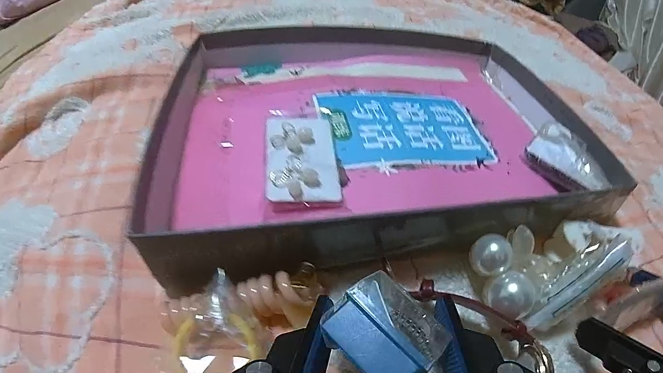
which direction does the small jewelry box at column 383, row 343 need to be dragged to reach the dark cardboard tray at column 249, row 253, right or left? left
in terms of distance from the camera, is the dark cardboard tray at column 249, row 253 farther or closer than the small jewelry box at column 383, row 343? farther
Would the small jewelry box at column 383, row 343 be too wide for fingers opened to 1.3 cm? Reply YES or NO. YES
Measured from the small jewelry box at column 383, row 343, is the dark cardboard tray at column 249, row 253 up or down in the camera frame? up
In the photo, compared with the white earring card, is the small jewelry box at column 383, row 343 down or up? down
hey, quick one: if someone slid the small jewelry box at column 383, row 343 over to the white earring card, would it be getting closer to the camera or farther from it? farther
